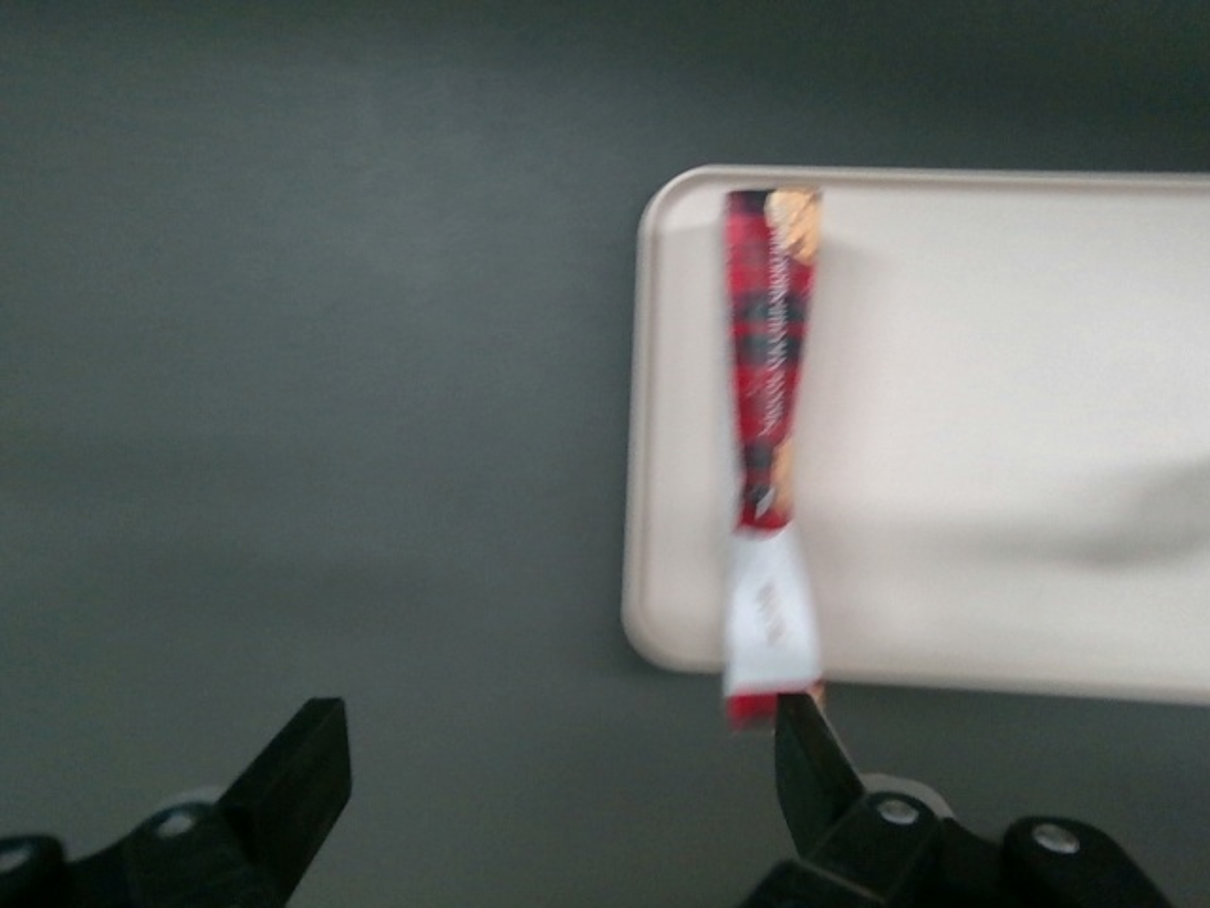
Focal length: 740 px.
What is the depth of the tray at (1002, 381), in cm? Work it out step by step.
Real size ≈ 27.8 cm
Edges: (915, 686), (924, 174)
Apparent size = √((924 − 915)² + (686 − 174)²) = 512 px
Depth = focal length × real size / apparent size = 740 × 27.8 / 512 = 40.2 cm
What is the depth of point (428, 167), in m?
0.39
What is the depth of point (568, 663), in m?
0.43
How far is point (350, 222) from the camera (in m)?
0.40
